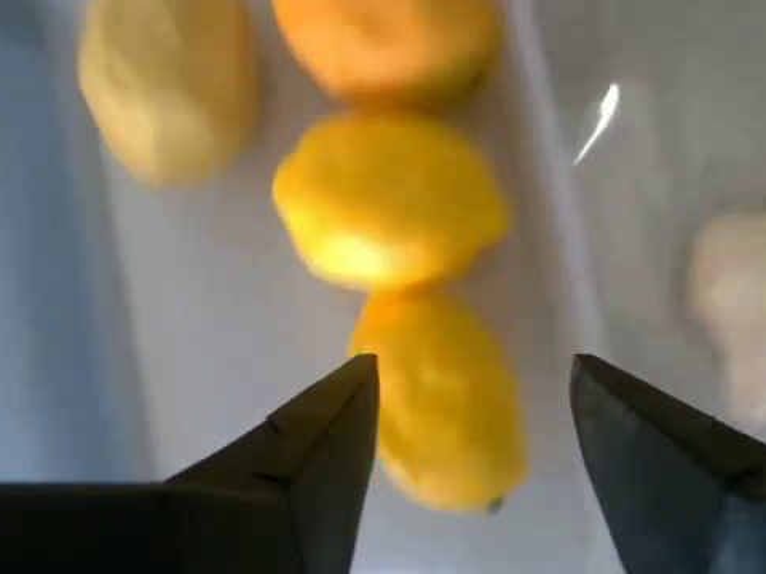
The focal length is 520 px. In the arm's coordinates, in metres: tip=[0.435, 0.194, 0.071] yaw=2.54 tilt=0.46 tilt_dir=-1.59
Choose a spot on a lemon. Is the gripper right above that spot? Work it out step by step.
Lemon: pixel (439, 396)
Spot straight below the gripper: (506, 362)
Offset right in the image ≈ -0.016 m
Offset up in the image ≈ -0.007 m
Image right, in the arm's axes = (cos(yaw), sin(yaw)) = (cos(2.54), sin(2.54)) = (-0.824, 0.566)
Image up, in the arm's axes = (-sin(yaw), cos(yaw)) = (-0.566, -0.824)
Move = offset right × image right + offset up × image up = -0.016 × (-0.824, 0.566) + (-0.007) × (-0.566, -0.824) = (0.017, -0.003) m
New position = tip + move = (0.435, 0.194) + (0.017, -0.003) = (0.452, 0.191) m
Distance to move = √(0.017² + (-0.003)²) = 0.017 m
Lined up (within 0.02 m)? 0.017 < 0.02, so yes
